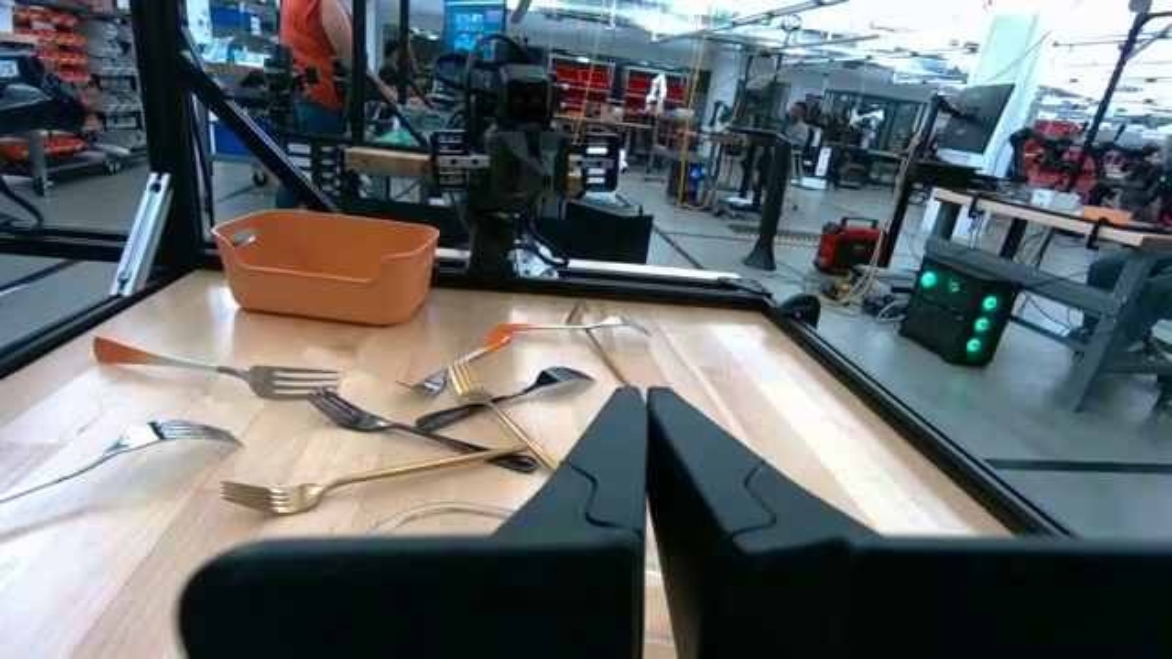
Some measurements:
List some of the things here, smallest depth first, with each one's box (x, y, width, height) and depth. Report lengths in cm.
1. gold fork: [222, 445, 304, 69], 34.1 cm
2. silver fork: [0, 421, 242, 82], 35.3 cm
3. black fork: [308, 390, 229, 82], 43.7 cm
4. black spoon: [416, 366, 177, 66], 44.1 cm
5. silver fork: [93, 337, 248, 64], 46.6 cm
6. orange handled fork: [399, 317, 251, 78], 49.5 cm
7. gold fork: [449, 361, 110, 109], 49.6 cm
8. orange plastic basket: [212, 211, 228, 115], 70.7 cm
9. black computer tower: [899, 258, 117, 108], 345.0 cm
10. black computer monitor: [939, 84, 76, 70], 399.4 cm
11. black computer tower: [667, 156, 40, 49], 539.2 cm

